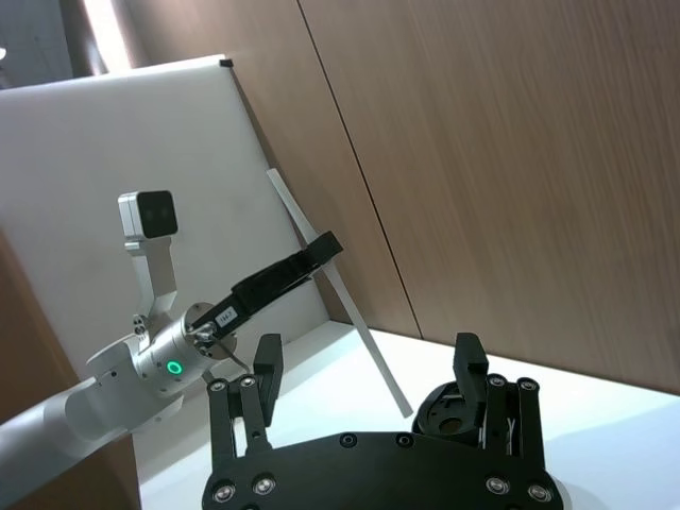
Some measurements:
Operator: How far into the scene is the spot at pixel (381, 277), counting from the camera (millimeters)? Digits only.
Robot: 801
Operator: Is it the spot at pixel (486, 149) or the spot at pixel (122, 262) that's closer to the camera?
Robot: spot at pixel (486, 149)
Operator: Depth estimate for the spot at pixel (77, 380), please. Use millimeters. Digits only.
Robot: 774
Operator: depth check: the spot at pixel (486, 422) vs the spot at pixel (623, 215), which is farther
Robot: spot at pixel (623, 215)
